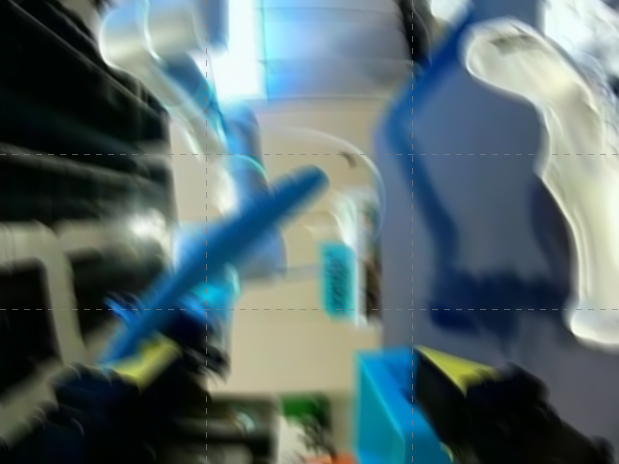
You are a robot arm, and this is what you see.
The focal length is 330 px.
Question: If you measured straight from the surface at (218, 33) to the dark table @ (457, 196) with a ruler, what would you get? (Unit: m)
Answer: 0.46m

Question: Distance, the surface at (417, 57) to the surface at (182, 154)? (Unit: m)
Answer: 1.88m

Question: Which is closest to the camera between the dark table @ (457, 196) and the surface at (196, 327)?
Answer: the surface at (196, 327)

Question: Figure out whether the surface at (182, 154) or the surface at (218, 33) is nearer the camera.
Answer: the surface at (218, 33)

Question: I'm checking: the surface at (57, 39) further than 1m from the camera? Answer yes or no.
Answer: yes

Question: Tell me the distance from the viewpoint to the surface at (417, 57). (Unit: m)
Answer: 2.13m

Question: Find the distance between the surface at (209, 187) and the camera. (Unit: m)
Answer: 2.20m

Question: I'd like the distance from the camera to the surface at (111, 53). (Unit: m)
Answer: 0.34m

